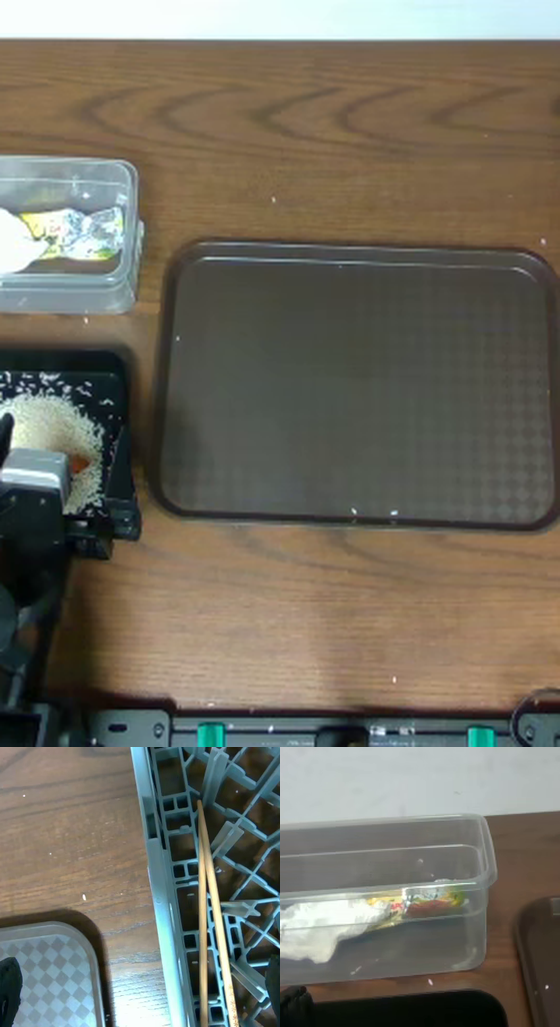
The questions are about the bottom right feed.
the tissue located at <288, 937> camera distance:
11.9 inches
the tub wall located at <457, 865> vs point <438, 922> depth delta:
4.2 inches
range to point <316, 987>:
13.3 inches
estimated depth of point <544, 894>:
16.0 inches
